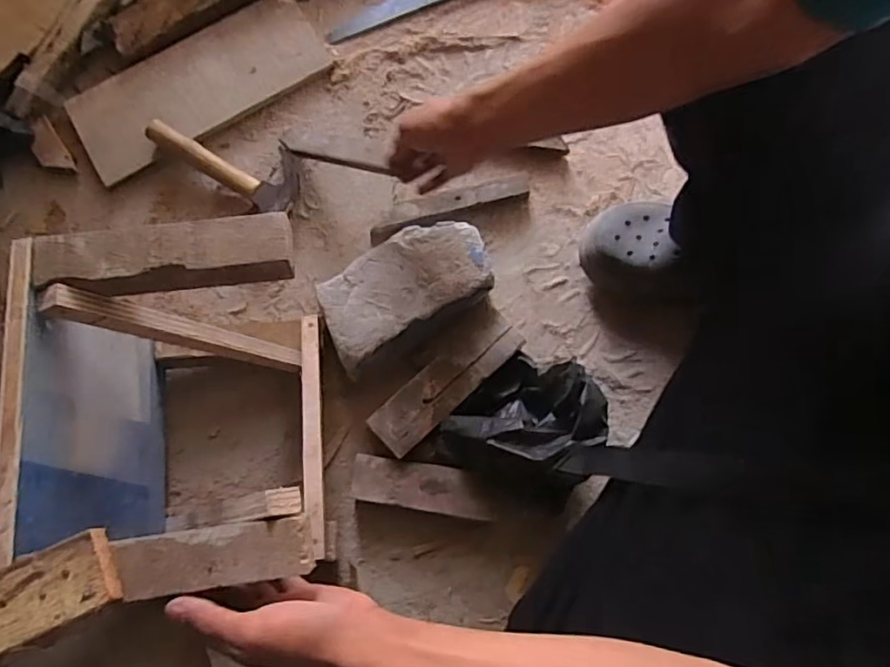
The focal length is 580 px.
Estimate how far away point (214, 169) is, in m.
0.741
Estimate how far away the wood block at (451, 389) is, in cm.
68.1
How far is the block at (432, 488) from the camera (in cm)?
67.4
